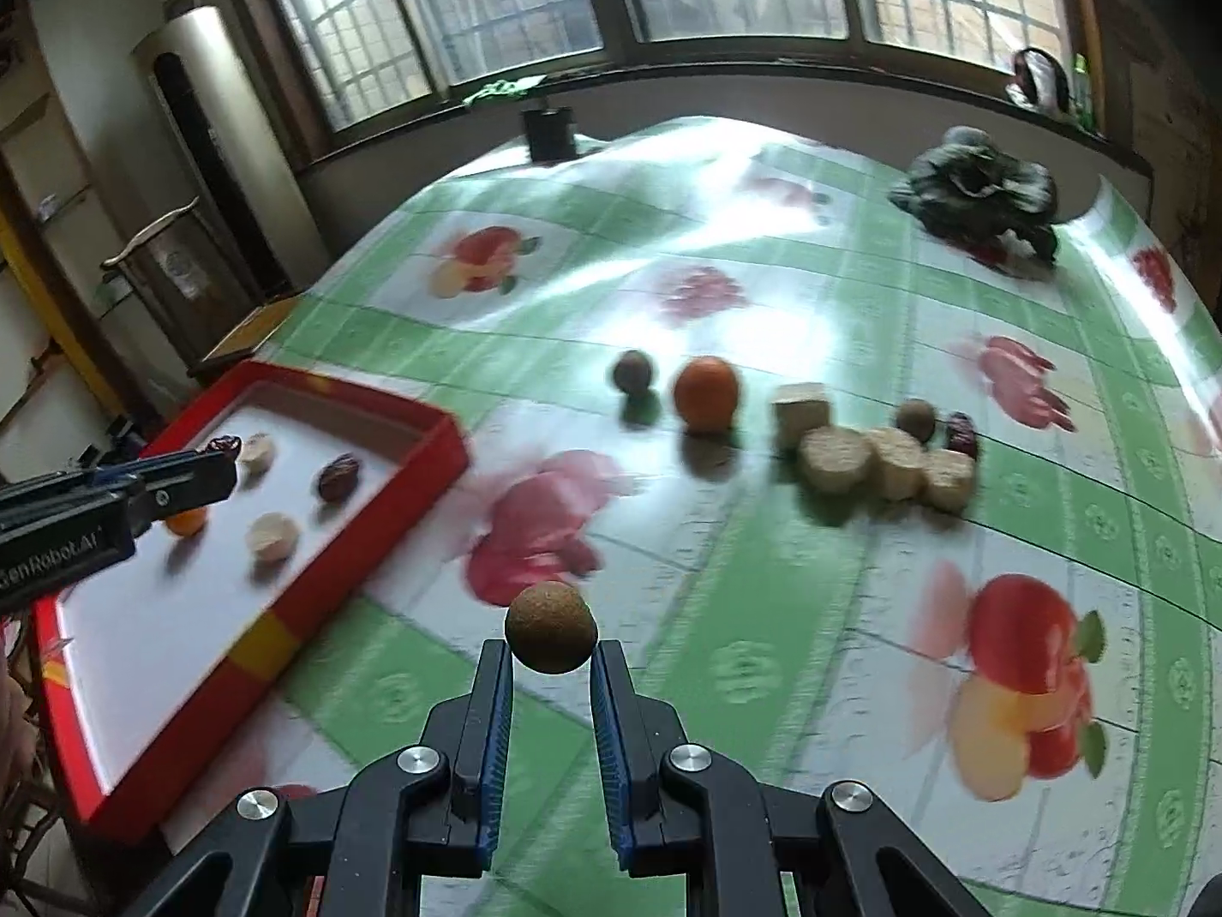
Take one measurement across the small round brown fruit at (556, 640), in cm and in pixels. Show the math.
Physical size ≈ 2.2 cm
Endpoints: (527, 588), (573, 670)
Size in the image = sqrt((573 - 527)^2 + (670 - 588)^2) = 94 px
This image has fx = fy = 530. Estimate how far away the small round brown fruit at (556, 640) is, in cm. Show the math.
Depth = focal length * physical size / size in the image = 530 * 2.2 / 94 = 12.4 cm
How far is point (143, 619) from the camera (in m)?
0.248
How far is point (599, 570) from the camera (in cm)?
20.5
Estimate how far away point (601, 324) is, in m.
0.321
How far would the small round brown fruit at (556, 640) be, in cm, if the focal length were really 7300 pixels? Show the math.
Depth = focal length * physical size / size in the image = 7300 * 2.2 / 94 = 170.9 cm
